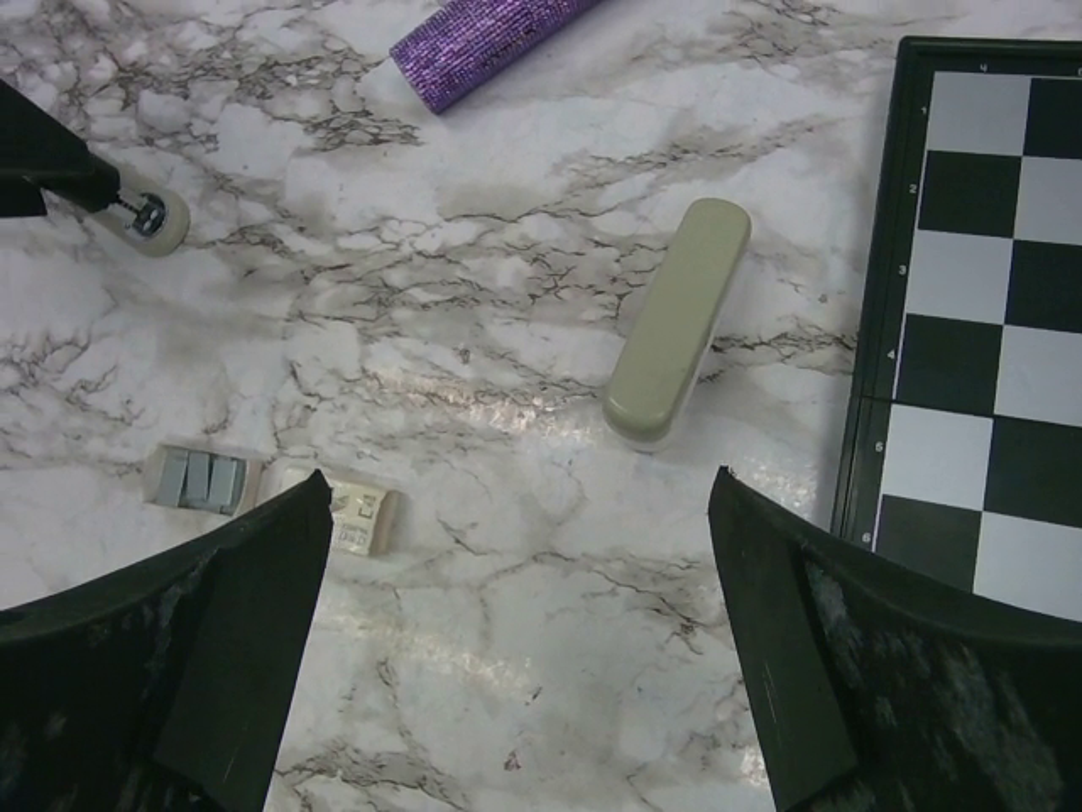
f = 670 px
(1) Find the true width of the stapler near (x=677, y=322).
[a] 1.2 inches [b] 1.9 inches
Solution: [a]
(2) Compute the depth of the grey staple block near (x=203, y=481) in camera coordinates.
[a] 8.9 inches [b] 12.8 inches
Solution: [b]
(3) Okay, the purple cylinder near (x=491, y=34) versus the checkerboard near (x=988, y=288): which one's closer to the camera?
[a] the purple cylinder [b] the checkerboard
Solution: [b]
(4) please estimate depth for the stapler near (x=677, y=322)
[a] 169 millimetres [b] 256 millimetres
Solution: [b]
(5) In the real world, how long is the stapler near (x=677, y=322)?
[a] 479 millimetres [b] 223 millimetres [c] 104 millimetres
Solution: [c]
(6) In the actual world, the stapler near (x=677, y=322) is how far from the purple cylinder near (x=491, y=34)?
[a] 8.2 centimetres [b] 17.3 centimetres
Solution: [b]
